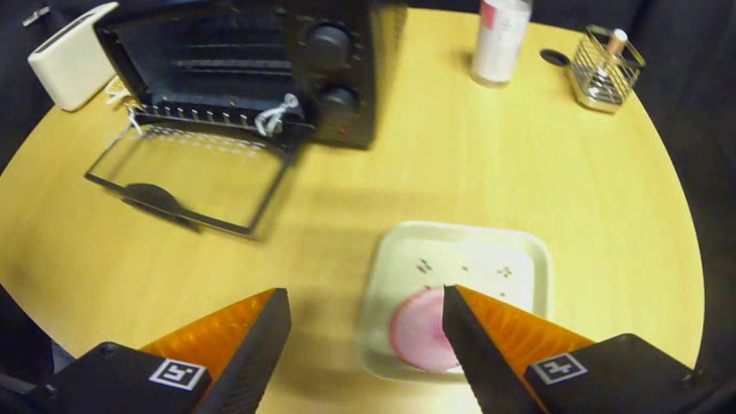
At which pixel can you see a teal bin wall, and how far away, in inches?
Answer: No teal bin wall in view
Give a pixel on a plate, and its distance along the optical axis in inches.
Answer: 514,253, 10.9 in
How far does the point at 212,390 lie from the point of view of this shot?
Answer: 2.8 in
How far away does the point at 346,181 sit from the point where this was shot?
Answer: 13.2 in
